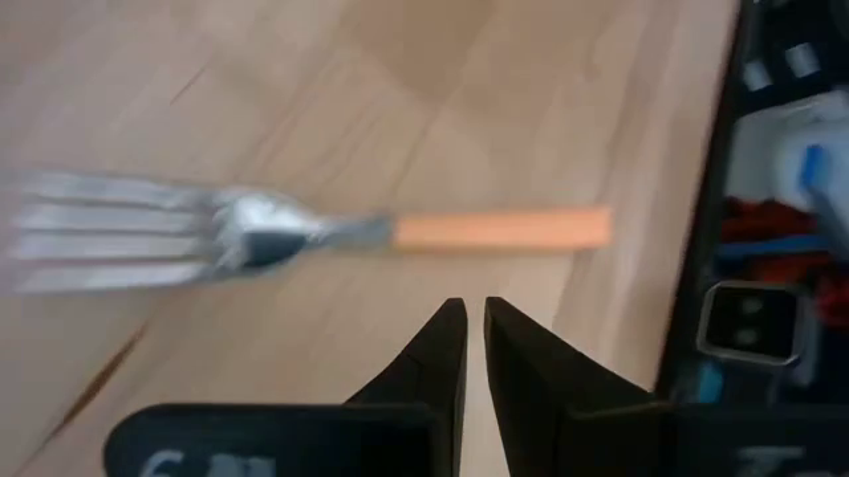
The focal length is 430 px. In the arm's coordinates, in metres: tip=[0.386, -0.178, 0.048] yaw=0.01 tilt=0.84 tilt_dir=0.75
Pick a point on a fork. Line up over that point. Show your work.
Fork: pixel (104, 232)
Where the gripper would land: (374, 317)
Error right in the picture ≈ -0.075 m
Error up in the picture ≈ 0.020 m
Picture right, in the arm's axes = (cos(yaw), sin(yaw)) = (cos(0.01), sin(0.01)) = (1.000, 0.010)
Picture up, in the arm's axes = (-sin(yaw), cos(yaw)) = (-0.010, 1.000)
Move = error right × picture right + error up × picture up = -0.075 × (1.000, 0.010) + 0.020 × (-0.010, 1.000) = (-0.075, 0.019) m
New position = tip + move = (0.386, -0.178) + (-0.075, 0.019) = (0.311, -0.159) m
Length of the move = √((-0.075)² + 0.019²) = 0.077 m
Lined up before the move (within 0.02 m)? 0.077 ≥ 0.02, so no
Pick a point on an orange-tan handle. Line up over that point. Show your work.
Orange-tan handle: pixel (561, 229)
Where the gripper would land: (374, 317)
Error right in the picture ≈ 0.081 m
Error up in the picture ≈ 0.037 m
Picture right, in the arm's axes = (cos(yaw), sin(yaw)) = (cos(0.01), sin(0.01)) = (1.000, 0.010)
Picture up, in the arm's axes = (-sin(yaw), cos(yaw)) = (-0.010, 1.000)
Move = error right × picture right + error up × picture up = 0.081 × (1.000, 0.010) + 0.037 × (-0.010, 1.000) = (0.081, 0.038) m
New position = tip + move = (0.386, -0.178) + (0.081, 0.038) = (0.467, -0.140) m
Length of the move = √(0.081² + 0.038²) = 0.089 m
Lined up before the move (within 0.02 m)? 0.089 ≥ 0.02, so no
